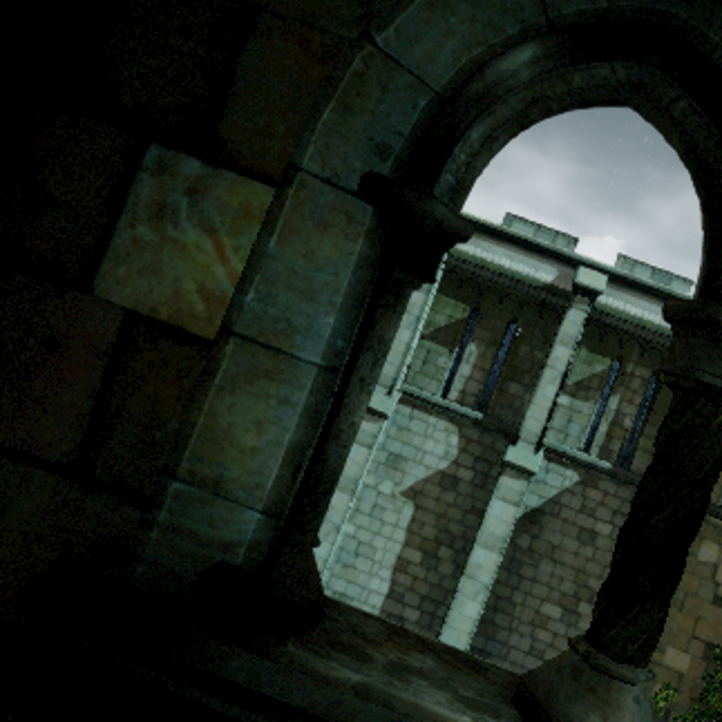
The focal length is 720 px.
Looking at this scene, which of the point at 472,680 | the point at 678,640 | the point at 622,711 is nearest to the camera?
the point at 622,711

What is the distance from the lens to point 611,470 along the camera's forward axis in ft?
53.5

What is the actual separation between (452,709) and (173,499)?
0.85 metres

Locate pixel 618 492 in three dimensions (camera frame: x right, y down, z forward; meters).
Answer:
(6.18, 3.17, 16.35)

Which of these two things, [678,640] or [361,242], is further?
[678,640]

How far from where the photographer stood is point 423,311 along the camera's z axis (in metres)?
17.2

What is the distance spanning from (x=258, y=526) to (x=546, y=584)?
16.0 m

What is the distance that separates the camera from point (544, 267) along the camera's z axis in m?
17.0

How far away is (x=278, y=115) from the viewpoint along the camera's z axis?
1.88 m

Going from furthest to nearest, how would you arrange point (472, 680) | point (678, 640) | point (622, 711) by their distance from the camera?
point (678, 640)
point (472, 680)
point (622, 711)

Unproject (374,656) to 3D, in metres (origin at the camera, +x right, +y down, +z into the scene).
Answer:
(0.04, 0.76, 1.86)

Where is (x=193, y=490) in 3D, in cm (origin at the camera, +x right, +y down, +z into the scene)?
(-40, 32, 186)

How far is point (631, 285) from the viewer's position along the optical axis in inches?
649

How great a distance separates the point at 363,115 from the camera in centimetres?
183

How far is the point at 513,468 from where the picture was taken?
16286 millimetres

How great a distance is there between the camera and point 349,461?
672 inches

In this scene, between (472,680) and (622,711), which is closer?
(622,711)

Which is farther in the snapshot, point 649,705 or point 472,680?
point 472,680

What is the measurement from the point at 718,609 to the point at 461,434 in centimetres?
732

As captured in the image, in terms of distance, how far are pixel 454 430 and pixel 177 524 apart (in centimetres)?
1569

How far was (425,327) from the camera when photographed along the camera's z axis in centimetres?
1764

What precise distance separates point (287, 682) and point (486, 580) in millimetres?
15358

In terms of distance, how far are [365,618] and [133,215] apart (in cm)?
127
